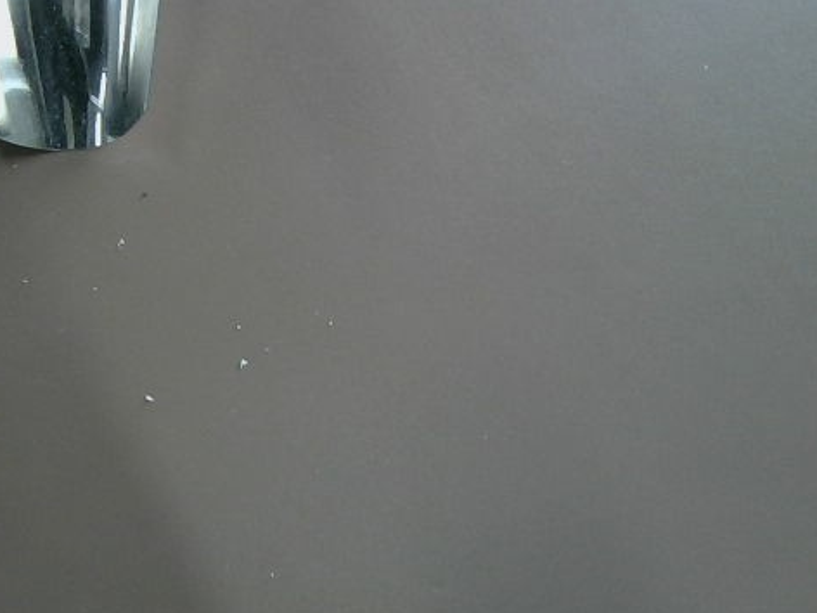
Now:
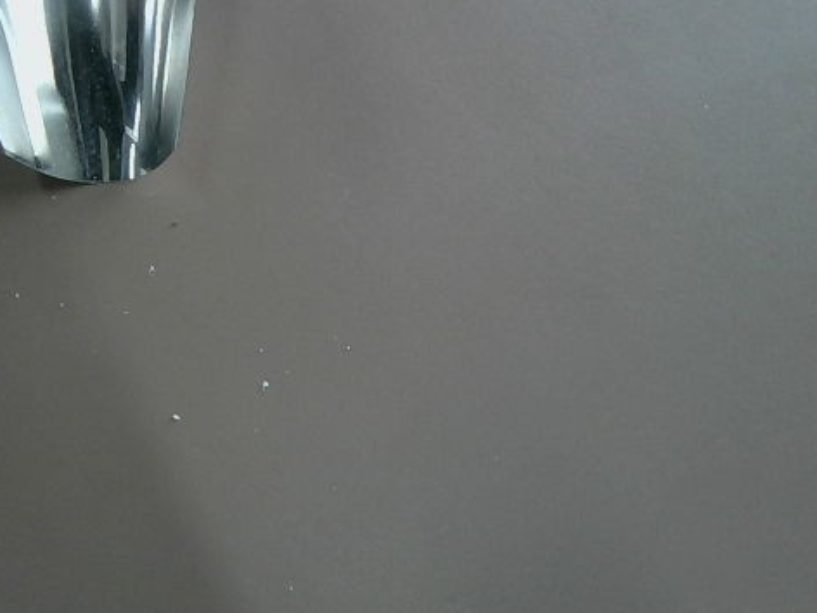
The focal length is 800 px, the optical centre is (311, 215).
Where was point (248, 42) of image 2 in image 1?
out of view
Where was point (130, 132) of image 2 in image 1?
[95, 99]
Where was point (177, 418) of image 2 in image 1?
[150, 399]
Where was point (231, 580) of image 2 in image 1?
[209, 568]
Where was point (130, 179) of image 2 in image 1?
[97, 146]
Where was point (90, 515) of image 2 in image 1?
[60, 502]
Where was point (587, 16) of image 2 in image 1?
out of view
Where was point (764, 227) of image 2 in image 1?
[763, 194]
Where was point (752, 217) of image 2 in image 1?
[751, 183]
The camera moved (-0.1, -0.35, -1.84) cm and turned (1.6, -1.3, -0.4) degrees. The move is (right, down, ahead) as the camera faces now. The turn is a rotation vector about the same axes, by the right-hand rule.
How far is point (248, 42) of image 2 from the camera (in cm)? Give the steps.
Same point in image 1: out of view, so can't triangulate
Depth by eye ≈ 33.1 cm
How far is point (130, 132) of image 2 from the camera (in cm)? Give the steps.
Same point in image 1: (95, 99)
Lens distortion: small
Without the rotation = (95, 99) rotated by (-1.6, 1.3, 0.4) degrees = (116, 121)
Parallax in x = 116 − 130 = -14 px
Pixels from centre = 116 − 311 = -195 px
Depth = (focal length × move right − pixels from centre × move ahead) / parallax = (800 × (-0.1) − (-195) × (-1.84)) / (-14) = (-80 − 358.8) / (-14) = -438.8 / (-14) = 31.3 cm
